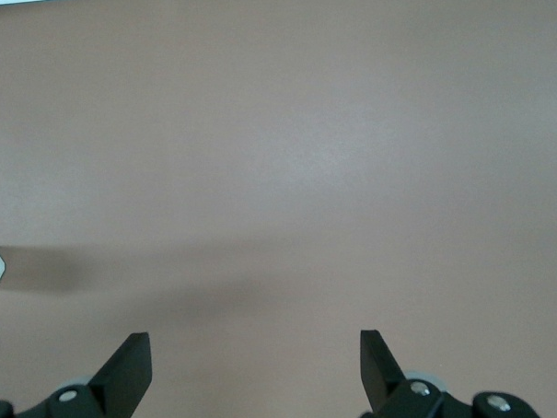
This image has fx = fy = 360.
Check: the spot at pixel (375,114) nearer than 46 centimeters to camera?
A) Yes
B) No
B)
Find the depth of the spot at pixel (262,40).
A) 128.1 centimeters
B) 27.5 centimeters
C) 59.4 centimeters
C)
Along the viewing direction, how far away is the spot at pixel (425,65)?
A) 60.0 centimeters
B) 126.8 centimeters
A)
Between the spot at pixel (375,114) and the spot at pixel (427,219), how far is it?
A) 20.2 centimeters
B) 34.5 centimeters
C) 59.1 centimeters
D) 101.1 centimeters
A)
